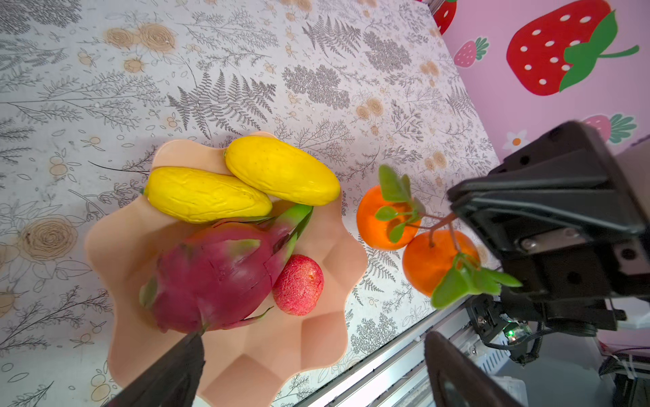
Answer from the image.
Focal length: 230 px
What's the minimum gripper opening that fits around the yellow oblong fruit at x=199, y=197? Answer in millimetres.
45 mm

What's the z-distance of the dragon fruit at x=211, y=283 from the camera? Answer in millimetres.
172 mm

please estimate depth for the fruit bowl at x=256, y=355
Answer in millimetres.
231 mm

